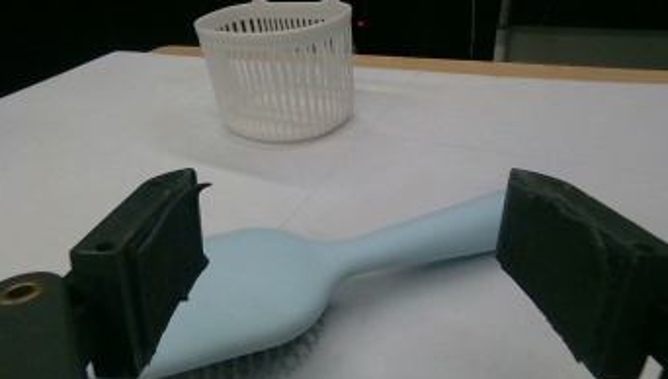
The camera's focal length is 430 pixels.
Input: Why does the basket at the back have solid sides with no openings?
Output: Its sides aren't solid; they're covered in long vertical slots.
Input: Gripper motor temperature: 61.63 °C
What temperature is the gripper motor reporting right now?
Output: 61.63 °C
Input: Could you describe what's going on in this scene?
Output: A pale blue hairbrush lies bristles-down on a white tabletop, between the two dark jaws of a gripper. Behind it stands a white slotted plastic basket, and the background past the table is mostly dark.
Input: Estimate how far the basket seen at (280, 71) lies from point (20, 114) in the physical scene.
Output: roughly 0.371 m
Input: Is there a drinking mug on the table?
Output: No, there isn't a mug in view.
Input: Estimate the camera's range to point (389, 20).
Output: roughly 1.687 m
